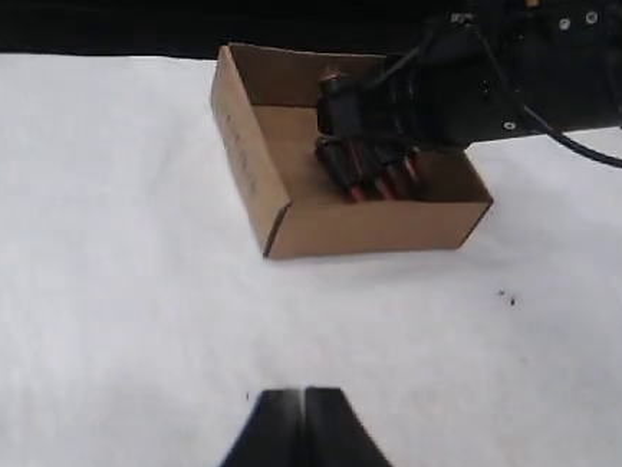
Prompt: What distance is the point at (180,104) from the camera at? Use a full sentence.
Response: The distance between the lens and the point at (180,104) is 515 millimetres.

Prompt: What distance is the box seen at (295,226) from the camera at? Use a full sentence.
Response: The distance between the lens and the box seen at (295,226) is 419 millimetres.

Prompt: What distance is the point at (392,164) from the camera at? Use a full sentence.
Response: The distance between the lens and the point at (392,164) is 508 millimetres.

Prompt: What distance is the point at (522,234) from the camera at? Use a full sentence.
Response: The distance between the lens and the point at (522,234) is 527 millimetres.

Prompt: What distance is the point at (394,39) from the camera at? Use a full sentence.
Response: The distance between the lens and the point at (394,39) is 692 millimetres.

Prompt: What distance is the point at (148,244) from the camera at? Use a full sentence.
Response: The distance between the lens and the point at (148,244) is 421 millimetres.

